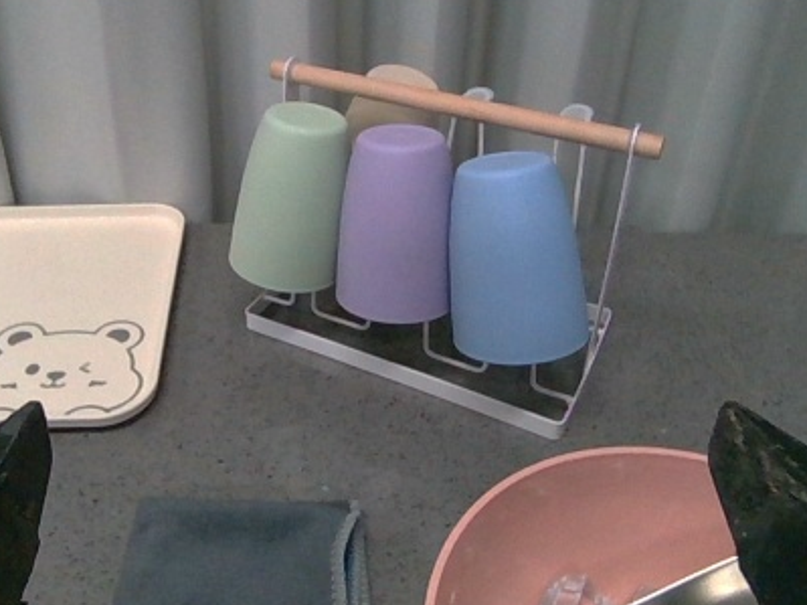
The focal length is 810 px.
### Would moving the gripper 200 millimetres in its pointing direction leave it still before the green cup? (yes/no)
yes

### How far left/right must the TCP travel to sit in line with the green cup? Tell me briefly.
Just about 12 millimetres left.

